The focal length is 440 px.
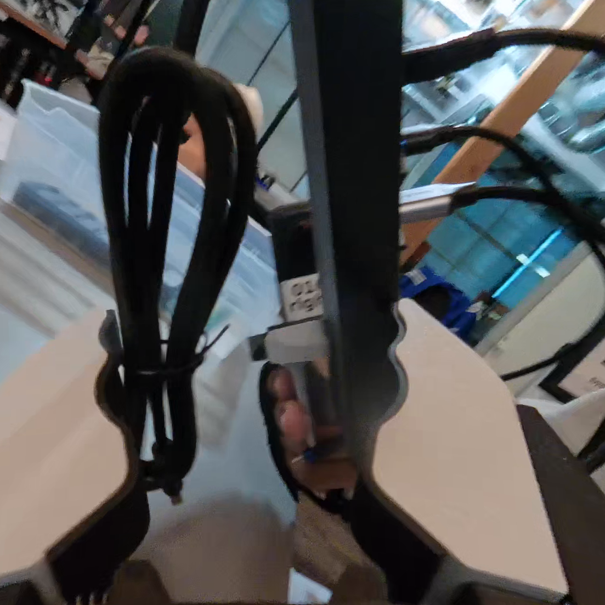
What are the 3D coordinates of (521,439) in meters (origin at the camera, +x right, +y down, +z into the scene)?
(0.039, 0.025, 0.083)

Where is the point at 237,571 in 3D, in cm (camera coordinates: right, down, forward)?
(-3.6, 14.4, 22.2)

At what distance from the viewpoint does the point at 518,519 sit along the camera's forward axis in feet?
0.22

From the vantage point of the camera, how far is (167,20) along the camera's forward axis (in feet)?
16.23

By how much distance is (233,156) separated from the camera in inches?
3.71

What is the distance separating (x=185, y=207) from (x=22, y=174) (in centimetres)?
15.4

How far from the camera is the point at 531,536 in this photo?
0.07m

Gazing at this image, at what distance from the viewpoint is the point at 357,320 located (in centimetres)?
14.5

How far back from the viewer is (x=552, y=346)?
3373mm

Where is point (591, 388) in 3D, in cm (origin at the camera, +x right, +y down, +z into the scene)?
(47.8, 15.1, 79.2)

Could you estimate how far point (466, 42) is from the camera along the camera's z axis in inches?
5.16

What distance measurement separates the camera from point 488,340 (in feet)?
13.17

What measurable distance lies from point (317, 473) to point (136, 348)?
0.17 meters

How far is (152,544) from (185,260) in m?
0.26

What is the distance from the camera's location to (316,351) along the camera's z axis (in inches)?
6.90
